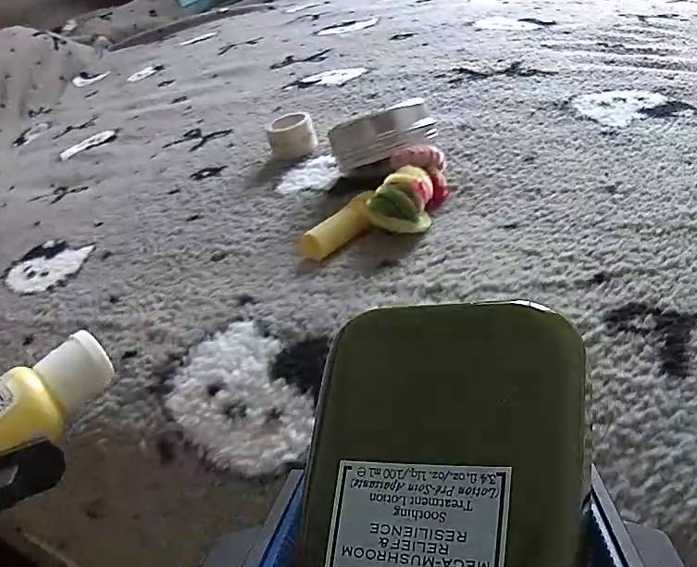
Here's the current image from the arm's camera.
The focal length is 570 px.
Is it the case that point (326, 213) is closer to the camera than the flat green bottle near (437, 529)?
no
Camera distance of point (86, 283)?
Around 345 mm.
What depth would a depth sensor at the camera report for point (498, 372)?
Depth: 91 mm.
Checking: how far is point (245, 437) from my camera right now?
Somewhere near 215 mm.
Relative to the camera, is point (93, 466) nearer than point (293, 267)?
yes
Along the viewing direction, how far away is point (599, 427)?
Its depth is about 172 mm.
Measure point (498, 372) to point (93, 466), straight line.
Just about 224 mm.
